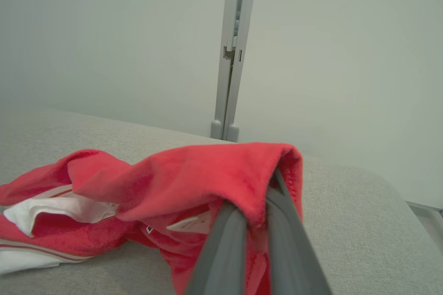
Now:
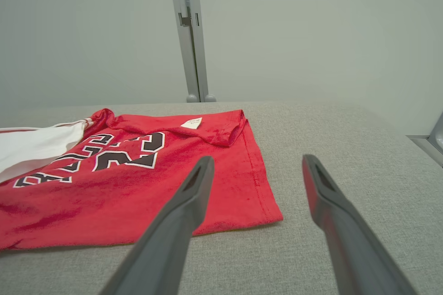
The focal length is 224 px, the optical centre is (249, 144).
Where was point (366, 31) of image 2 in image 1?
[400, 99]
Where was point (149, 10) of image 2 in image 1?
[197, 38]
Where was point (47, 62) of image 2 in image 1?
[90, 62]
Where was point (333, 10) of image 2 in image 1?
[373, 74]
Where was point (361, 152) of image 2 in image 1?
[377, 243]
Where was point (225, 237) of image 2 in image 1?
out of view
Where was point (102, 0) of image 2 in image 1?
[155, 19]
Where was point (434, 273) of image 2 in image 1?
out of view
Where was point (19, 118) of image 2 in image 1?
[55, 125]
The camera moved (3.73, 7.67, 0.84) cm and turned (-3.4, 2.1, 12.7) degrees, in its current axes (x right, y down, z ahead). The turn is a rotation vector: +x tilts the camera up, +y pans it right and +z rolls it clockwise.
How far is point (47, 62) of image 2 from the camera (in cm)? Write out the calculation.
Match in image 1: (90, 62)
Lens distortion: too large to triangulate
Depth by eye ≈ 71.8 cm
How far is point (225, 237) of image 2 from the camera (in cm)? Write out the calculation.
Match in image 1: out of view, so can't triangulate
Depth by eye ≈ 22.8 cm
